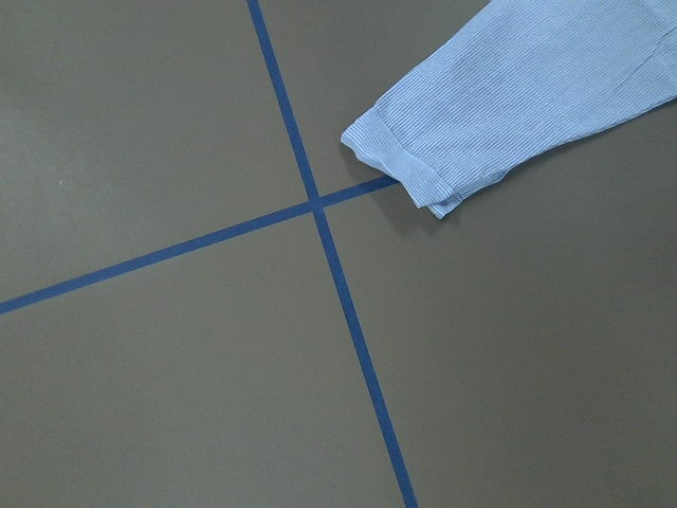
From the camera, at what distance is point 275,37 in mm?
452

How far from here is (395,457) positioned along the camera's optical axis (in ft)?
1.332

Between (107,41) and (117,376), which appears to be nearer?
(117,376)

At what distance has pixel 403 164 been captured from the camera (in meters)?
0.424

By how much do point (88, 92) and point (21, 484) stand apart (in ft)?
1.163

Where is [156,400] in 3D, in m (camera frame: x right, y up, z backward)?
(-0.158, -0.124, -0.424)

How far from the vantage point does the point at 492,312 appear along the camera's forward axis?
16.25 inches

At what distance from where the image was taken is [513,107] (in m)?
0.430

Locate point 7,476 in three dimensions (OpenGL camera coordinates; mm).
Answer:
(-289, -192, -425)

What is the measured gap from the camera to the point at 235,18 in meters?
0.456

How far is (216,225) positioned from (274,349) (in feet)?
0.395

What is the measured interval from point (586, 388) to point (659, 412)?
6.0cm

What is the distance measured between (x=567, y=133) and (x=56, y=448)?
51.7 centimetres

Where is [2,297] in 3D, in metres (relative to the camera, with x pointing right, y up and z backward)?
(-0.303, -0.037, -0.441)

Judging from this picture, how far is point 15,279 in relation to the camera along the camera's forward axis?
0.442 meters

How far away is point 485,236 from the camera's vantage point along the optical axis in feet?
1.378

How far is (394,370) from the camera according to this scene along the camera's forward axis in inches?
16.26

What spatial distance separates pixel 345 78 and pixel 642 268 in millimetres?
302

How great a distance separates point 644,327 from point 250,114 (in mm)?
383

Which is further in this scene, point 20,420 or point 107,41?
point 107,41

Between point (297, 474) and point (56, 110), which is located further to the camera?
point (56, 110)
